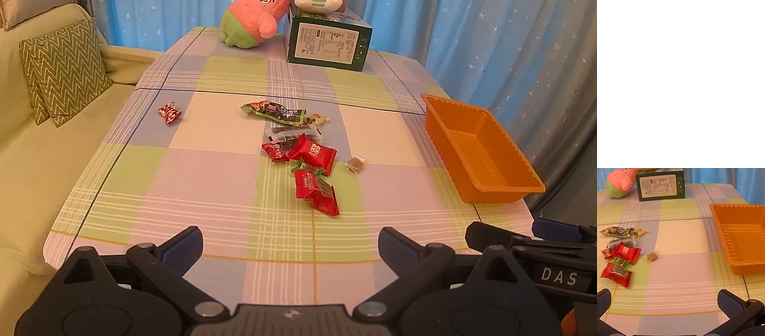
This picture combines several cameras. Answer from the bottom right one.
**How wide is the red packet @ (616, 274) from the gripper's point of view?
[A] 7 centimeters
[B] 2 centimeters
[C] 4 centimeters**
C

**What's the physical length of the red packet @ (616, 274)?
[A] 26 centimeters
[B] 13 centimeters
[C] 3 centimeters
[D] 6 centimeters**
D

**What depth would a depth sensor at the camera report for the orange tray @ (758, 240)?
[A] 43 centimeters
[B] 82 centimeters
[C] 22 centimeters
[D] 12 centimeters**
A

